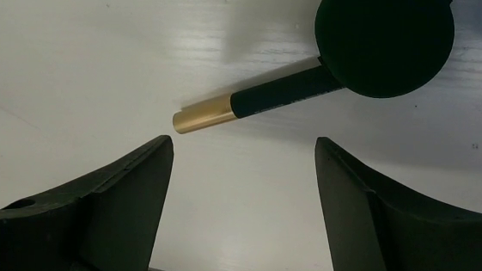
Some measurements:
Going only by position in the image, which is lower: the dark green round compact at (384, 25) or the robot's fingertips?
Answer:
The robot's fingertips.
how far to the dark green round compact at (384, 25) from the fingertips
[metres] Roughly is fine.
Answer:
Approximately 0.08 m.
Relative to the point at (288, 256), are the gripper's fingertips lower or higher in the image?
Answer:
Higher.
